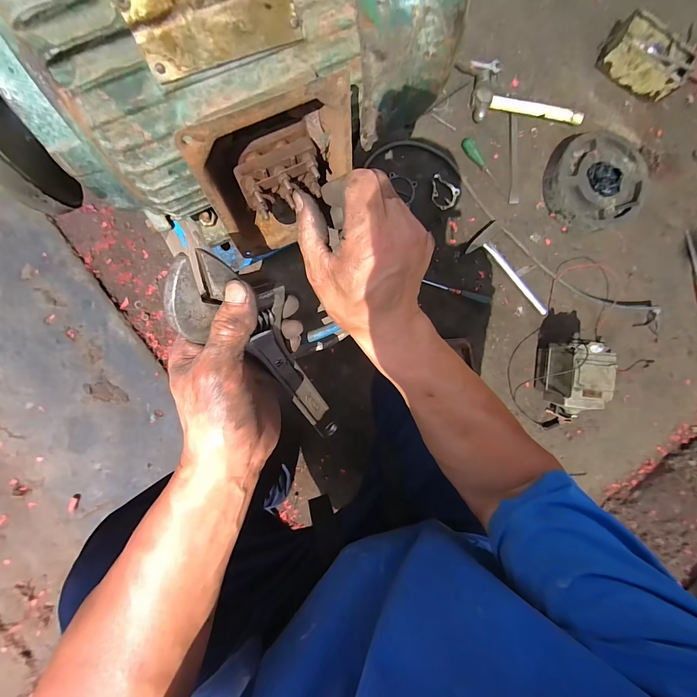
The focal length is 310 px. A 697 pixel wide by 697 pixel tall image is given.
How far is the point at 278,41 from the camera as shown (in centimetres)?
16.7

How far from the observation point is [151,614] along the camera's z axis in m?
0.200

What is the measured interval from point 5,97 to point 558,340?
1.018 meters

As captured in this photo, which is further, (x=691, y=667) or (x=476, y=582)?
(x=476, y=582)

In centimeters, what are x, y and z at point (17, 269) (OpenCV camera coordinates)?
(-71.8, -17.0, 67.7)

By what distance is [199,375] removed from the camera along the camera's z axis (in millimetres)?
185

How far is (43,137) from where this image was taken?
16.8cm

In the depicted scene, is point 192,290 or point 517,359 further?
point 517,359

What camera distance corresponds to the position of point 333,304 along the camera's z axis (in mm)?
233

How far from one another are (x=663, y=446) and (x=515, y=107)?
3.357ft

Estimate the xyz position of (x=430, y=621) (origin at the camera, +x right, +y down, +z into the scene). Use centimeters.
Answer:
(6.3, 21.0, 24.0)

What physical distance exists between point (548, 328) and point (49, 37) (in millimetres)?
985

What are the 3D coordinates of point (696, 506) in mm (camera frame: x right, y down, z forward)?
(906, 413, 812)

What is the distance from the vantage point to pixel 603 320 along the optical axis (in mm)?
884

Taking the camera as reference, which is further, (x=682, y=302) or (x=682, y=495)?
(x=682, y=302)

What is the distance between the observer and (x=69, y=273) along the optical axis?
690 millimetres

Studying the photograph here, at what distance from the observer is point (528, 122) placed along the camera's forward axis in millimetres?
865

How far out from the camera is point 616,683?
0.163m

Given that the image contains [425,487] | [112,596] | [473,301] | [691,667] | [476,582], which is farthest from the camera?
[473,301]

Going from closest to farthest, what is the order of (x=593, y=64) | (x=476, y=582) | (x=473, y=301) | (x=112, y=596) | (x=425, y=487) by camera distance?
(x=112, y=596), (x=476, y=582), (x=425, y=487), (x=473, y=301), (x=593, y=64)

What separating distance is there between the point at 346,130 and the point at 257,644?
479 mm

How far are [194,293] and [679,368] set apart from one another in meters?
1.281

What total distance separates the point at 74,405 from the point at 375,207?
822mm
